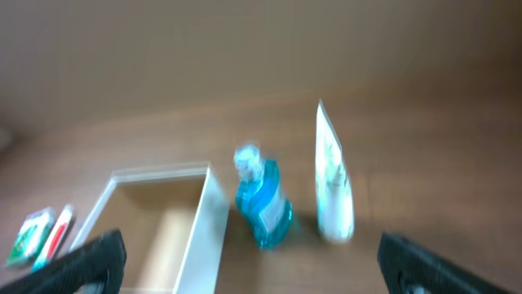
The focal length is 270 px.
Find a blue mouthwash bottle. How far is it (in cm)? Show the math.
Pixel: (263, 204)
Opposite edges: (236, 204), (282, 188)
Size in the image = sqrt((282 - 236)^2 + (204 - 188)^2) = 49 px
True size ≈ 6.5 cm
Depth = focal length * true size / size in the image = 270 * 6.5 / 49 = 35.8 cm
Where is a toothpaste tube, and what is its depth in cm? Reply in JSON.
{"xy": [55, 239], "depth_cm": 50.7}
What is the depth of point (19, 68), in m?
0.72
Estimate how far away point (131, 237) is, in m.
0.48
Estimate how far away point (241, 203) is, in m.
0.33
